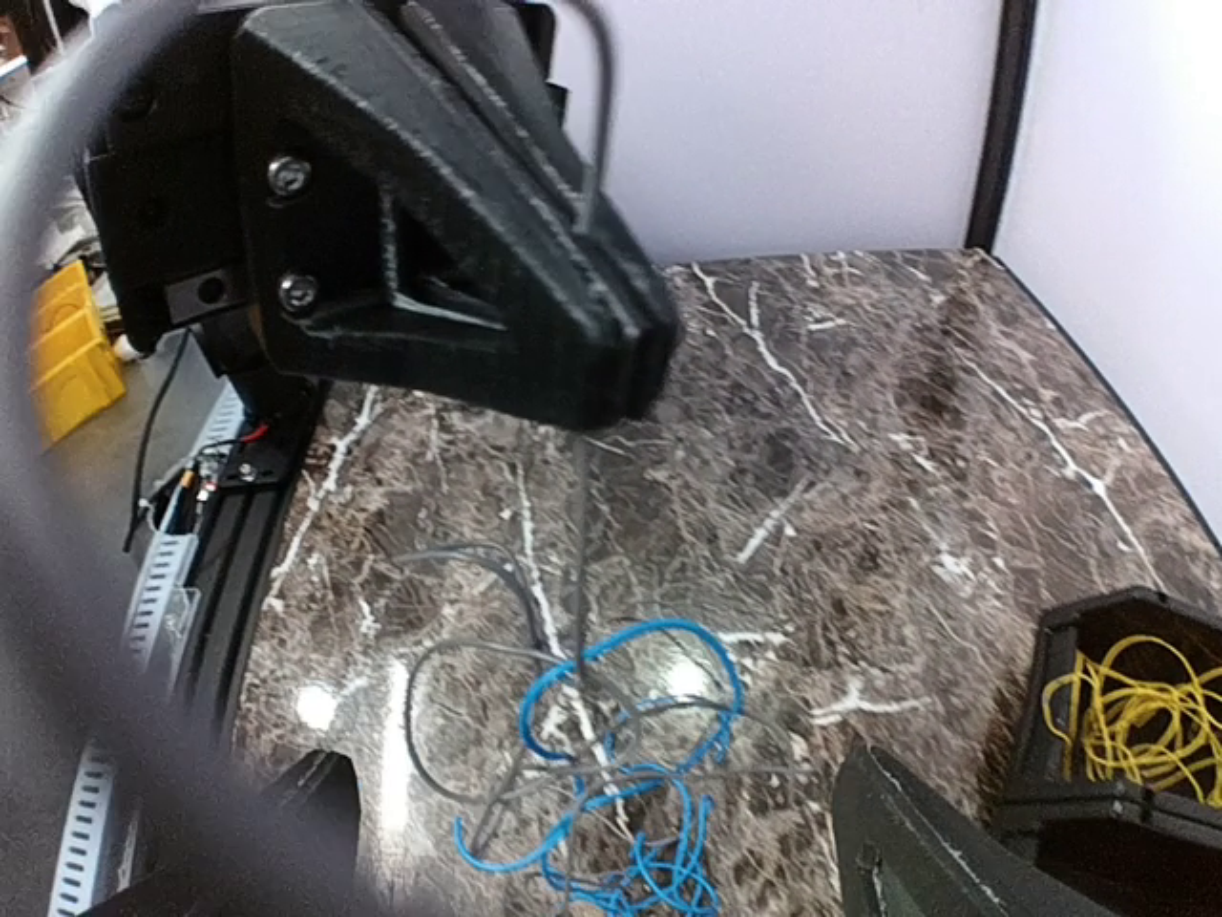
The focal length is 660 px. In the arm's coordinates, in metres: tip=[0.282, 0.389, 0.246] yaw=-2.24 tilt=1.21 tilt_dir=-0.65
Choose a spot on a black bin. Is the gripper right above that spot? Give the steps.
Black bin: pixel (1079, 830)
Spot straight below the gripper: (621, 909)
Offset right in the picture ~ 0.208 m
Offset up in the picture ~ -0.005 m (as if seen from straight overhead; perspective puts the point's pixel above the landing spot)
Picture right, in the arm's axes = (cos(yaw), sin(yaw)) = (cos(-2.24), sin(-2.24)) = (-0.620, -0.784)
Picture up, in the arm's axes = (-sin(yaw), cos(yaw)) = (0.784, -0.620)
Move = offset right * picture right + offset up * picture up = 0.208 * (-0.620, -0.784) + (-0.005) * (0.784, -0.620) = (-0.133, -0.160) m
New position = tip + move = (0.282, 0.389) + (-0.133, -0.160) = (0.149, 0.229) m
Distance to move = sqrt((-0.133)**2 + (-0.160)**2) = 0.208 m
Lined up (within 0.02 m)? 0.208 >= 0.02, so no
